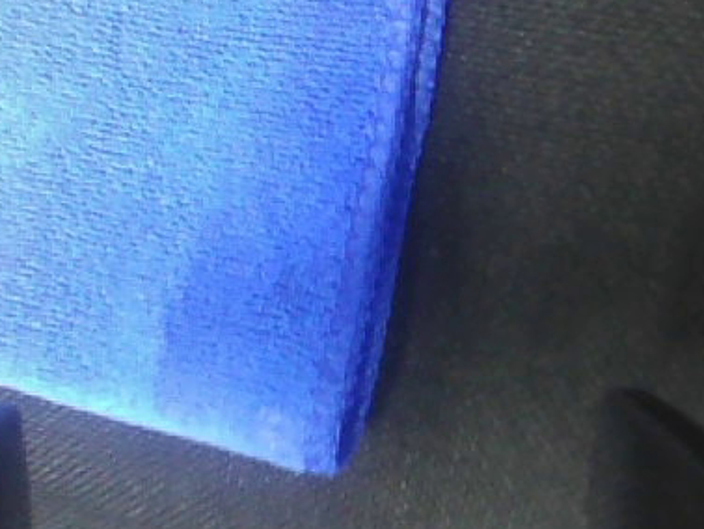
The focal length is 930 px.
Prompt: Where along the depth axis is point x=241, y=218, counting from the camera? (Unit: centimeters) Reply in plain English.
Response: The camera sees point x=241, y=218 at a depth of 14.6 centimeters.

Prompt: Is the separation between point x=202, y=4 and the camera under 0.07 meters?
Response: no

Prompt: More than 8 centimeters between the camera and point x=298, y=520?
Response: yes

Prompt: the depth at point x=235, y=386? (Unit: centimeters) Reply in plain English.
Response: From the viewpoint of this photo, point x=235, y=386 is 15.3 centimeters away.

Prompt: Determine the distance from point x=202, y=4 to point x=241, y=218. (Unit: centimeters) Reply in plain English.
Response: Taking depth into account, point x=202, y=4 and point x=241, y=218 are 3.4 centimeters apart.

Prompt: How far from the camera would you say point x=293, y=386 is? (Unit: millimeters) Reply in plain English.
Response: Measured from the camera, point x=293, y=386 is 151 millimeters away.

